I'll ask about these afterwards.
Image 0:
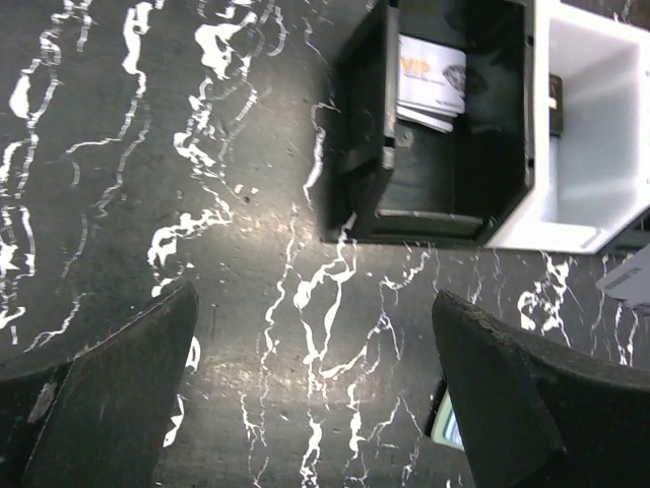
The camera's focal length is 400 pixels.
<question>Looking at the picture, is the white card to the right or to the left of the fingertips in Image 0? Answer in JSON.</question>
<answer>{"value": "right"}</answer>
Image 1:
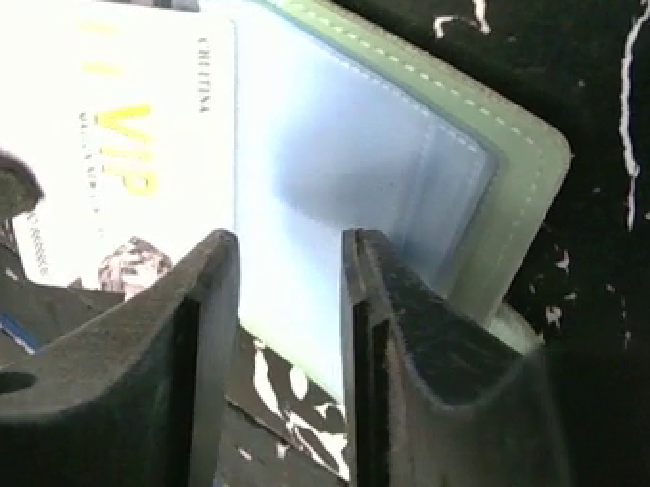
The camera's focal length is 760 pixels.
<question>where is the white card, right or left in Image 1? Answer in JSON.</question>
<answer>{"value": "left"}</answer>
